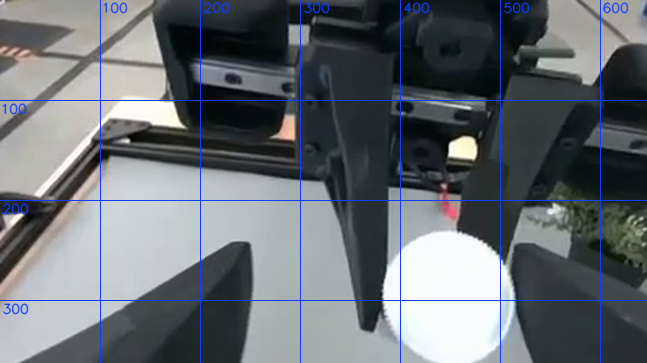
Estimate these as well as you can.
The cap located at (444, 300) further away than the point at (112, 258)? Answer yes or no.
No
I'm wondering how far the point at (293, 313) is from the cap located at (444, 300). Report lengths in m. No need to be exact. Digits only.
0.42
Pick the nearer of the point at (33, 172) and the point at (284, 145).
point at (284, 145)
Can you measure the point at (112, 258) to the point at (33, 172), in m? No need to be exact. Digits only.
1.67
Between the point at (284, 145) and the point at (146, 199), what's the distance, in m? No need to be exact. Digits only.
0.20
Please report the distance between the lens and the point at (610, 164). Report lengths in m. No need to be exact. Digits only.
0.19
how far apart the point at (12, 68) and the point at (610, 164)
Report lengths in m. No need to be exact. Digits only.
3.00
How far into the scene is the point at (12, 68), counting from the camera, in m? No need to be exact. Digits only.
2.63
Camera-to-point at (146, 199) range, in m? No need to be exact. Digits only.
0.63
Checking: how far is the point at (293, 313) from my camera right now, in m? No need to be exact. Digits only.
0.51
